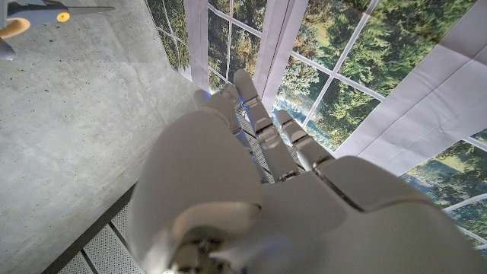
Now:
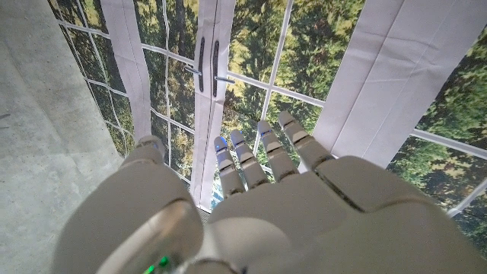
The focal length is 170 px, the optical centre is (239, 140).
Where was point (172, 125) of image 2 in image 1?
[234, 26]
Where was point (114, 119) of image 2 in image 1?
[166, 25]
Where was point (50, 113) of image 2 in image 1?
[108, 16]
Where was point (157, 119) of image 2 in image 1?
[216, 20]
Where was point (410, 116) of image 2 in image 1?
out of view
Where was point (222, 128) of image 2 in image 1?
[302, 26]
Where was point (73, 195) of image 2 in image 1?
[139, 103]
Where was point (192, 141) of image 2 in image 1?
[257, 48]
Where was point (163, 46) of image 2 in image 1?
out of view
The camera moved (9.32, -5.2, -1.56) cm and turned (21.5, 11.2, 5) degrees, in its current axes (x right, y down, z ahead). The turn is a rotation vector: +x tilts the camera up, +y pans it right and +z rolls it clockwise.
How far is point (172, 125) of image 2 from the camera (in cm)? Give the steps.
Match in image 1: (234, 26)
Lens distortion: small, but non-square pixels can throw off triangulation
Estimated depth ≈ 59.8 cm
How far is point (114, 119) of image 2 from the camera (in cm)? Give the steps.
Match in image 1: (166, 25)
Lens distortion: small, but non-square pixels can throw off triangulation
Estimated depth ≈ 85.2 cm
